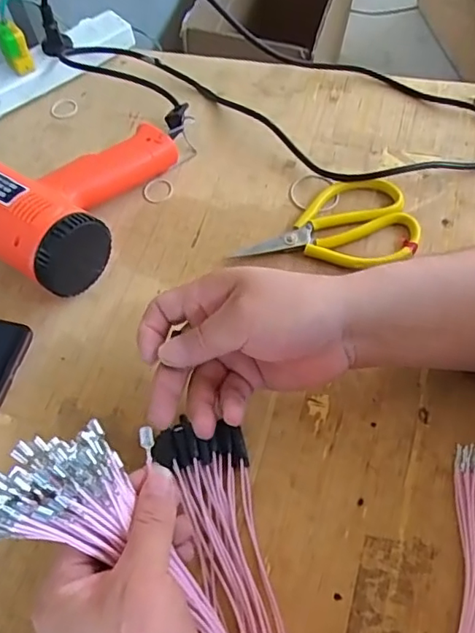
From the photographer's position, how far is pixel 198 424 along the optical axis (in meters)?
0.34

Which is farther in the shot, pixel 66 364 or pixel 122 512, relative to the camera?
pixel 66 364

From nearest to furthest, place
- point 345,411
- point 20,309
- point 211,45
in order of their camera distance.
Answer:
1. point 345,411
2. point 20,309
3. point 211,45

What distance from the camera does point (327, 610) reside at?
34.9 cm

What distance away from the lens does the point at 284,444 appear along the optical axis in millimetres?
404

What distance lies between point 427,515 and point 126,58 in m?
0.54

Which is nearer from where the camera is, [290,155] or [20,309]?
[20,309]

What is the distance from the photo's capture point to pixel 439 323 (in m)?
0.36

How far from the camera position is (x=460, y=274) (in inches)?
14.00

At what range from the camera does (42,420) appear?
0.42 metres

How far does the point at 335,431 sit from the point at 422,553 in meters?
0.10

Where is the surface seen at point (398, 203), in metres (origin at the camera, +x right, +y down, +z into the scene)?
(0.143, -0.100, 0.492)

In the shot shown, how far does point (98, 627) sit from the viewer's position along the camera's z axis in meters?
0.26

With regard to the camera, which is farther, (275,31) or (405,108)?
(275,31)

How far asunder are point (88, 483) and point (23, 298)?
0.804 ft

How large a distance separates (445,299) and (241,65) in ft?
1.28

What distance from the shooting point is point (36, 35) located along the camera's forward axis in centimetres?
60.7

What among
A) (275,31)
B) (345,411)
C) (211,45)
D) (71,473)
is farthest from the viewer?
(275,31)

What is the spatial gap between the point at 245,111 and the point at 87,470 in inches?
15.81

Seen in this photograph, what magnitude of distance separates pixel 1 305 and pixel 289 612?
331 mm

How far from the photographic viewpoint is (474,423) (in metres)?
0.40

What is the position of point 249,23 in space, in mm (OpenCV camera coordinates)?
(34, -858, 1617)

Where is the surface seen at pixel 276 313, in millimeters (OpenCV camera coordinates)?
(24, -2, 336)
